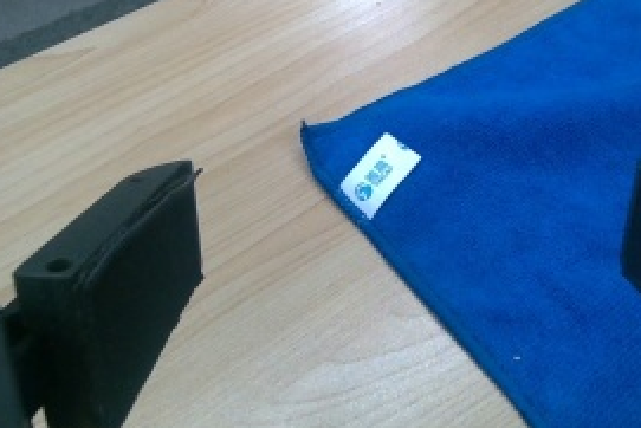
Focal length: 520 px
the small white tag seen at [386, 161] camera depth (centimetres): 23
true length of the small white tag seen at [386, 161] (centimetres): 3
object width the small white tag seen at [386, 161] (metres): 0.02
